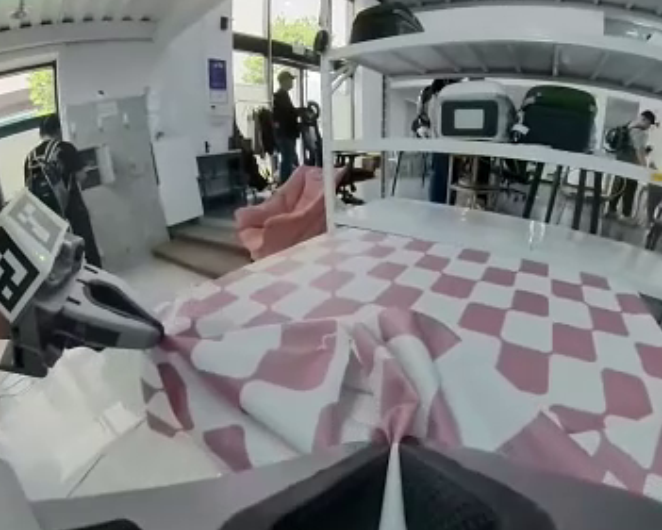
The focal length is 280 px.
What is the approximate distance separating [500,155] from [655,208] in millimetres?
1478

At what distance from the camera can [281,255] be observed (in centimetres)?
69.8

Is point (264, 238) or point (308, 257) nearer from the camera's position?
point (308, 257)

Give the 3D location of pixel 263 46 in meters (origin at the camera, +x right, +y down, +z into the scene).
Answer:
(-1.320, -3.759, 4.468)

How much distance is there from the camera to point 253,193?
191.18 inches

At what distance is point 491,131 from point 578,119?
0.337m

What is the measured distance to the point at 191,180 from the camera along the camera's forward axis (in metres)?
3.613

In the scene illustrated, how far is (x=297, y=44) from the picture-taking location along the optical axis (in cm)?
499.4

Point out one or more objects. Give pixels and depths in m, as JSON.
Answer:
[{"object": "bench", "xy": [555, 248], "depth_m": 0.993}]

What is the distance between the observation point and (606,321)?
318 mm

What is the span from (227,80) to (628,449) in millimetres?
5303

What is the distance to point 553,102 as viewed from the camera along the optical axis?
2.593ft

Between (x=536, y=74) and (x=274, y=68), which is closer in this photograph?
(x=536, y=74)

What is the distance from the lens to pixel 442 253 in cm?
62.9

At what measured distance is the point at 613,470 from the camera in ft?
0.425

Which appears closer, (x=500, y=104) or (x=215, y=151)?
(x=500, y=104)

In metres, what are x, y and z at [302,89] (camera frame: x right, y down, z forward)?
(-0.668, -3.453, 5.377)

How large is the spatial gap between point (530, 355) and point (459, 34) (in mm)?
1117
